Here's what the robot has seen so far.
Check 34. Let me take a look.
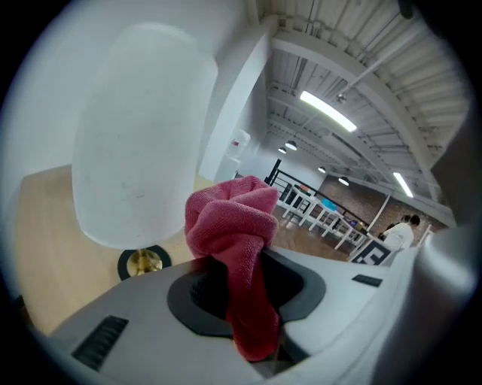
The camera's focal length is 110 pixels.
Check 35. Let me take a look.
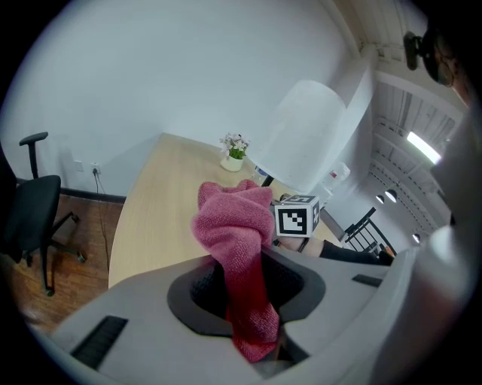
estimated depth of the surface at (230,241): 3.1in
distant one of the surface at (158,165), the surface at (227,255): the surface at (158,165)
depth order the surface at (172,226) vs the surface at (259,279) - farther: the surface at (172,226)
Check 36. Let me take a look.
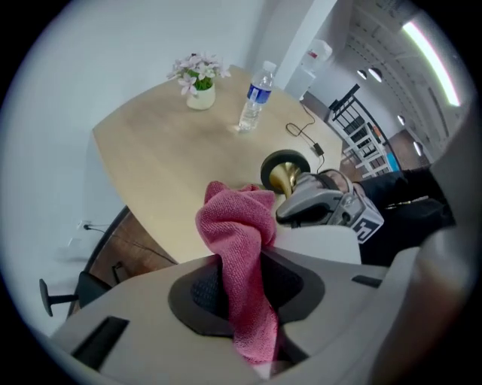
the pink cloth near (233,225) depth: 3.2in
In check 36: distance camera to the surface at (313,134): 20.0in
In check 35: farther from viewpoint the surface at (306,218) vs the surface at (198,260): the surface at (306,218)
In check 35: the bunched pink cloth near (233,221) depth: 3.3in
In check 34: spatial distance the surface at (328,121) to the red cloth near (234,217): 146.9in
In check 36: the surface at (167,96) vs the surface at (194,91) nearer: the surface at (194,91)
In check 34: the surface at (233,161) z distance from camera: 72.0in
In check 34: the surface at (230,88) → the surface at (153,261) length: 54.5in
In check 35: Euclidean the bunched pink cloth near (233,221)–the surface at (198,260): 1.6in
